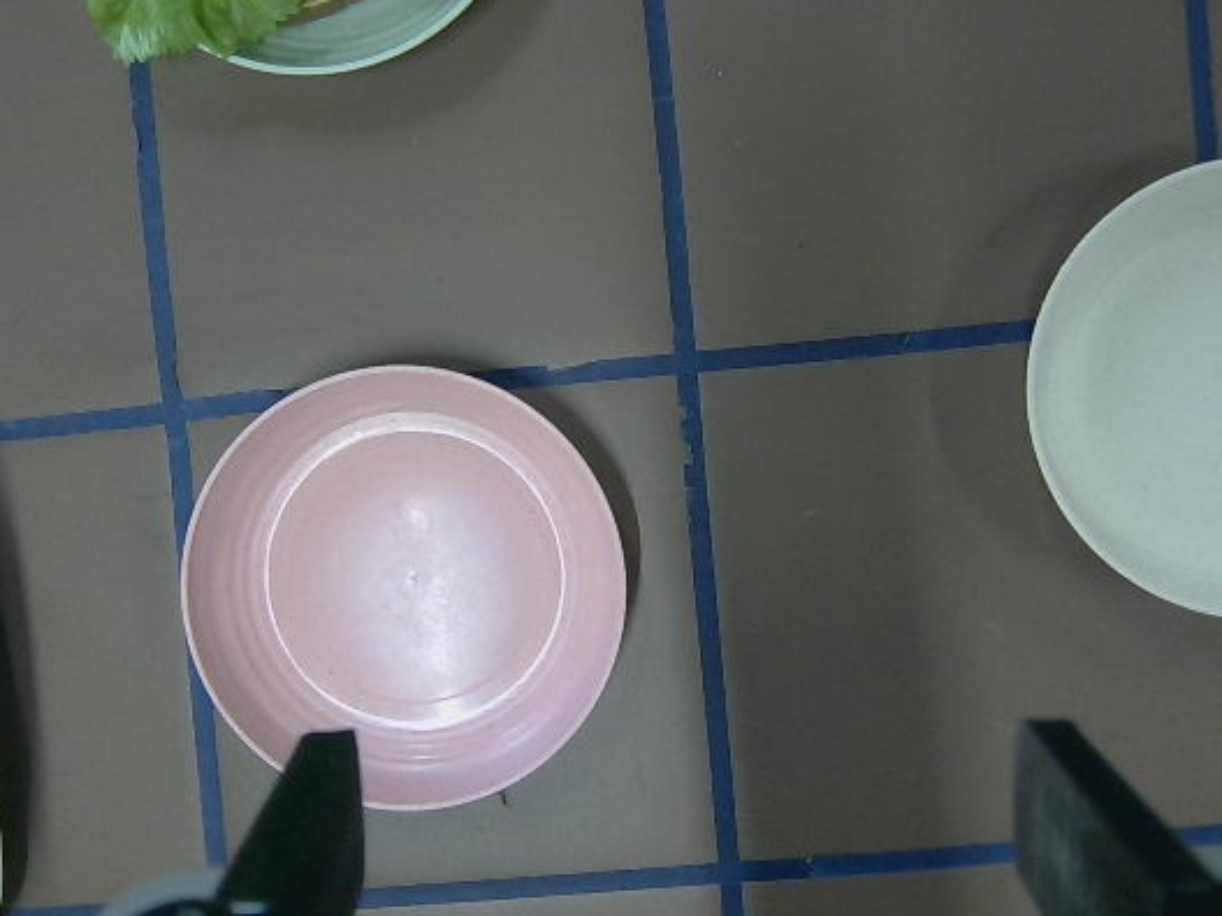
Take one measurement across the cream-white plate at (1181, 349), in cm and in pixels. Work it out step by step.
Real size ≈ 18.8 cm
Edge pixels: (1180, 172), (1180, 604)
Apparent size = 604 - 172 = 432 px
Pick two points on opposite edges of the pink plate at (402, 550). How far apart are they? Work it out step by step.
Real size ≈ 20.1 cm
Edge pixels: (197, 500), (610, 668)
Apparent size = √((610 - 197)² + (668 - 500)²) = 446 px
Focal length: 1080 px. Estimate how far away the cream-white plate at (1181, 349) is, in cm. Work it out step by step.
Depth = focal length × real size / apparent size = 1080 × 18.8 / 432 = 47.0 cm
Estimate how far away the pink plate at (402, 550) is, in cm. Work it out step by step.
Depth = focal length × real size / apparent size = 1080 × 20.1 / 446 = 48.7 cm
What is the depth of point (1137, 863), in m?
0.114
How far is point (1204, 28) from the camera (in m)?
0.487
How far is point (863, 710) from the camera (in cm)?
50.1
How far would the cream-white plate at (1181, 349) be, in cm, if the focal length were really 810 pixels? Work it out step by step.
Depth = focal length × real size / apparent size = 810 × 18.8 / 432 = 35.2 cm
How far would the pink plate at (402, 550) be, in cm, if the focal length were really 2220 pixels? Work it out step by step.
Depth = focal length × real size / apparent size = 2220 × 20.1 / 446 = 100.0 cm
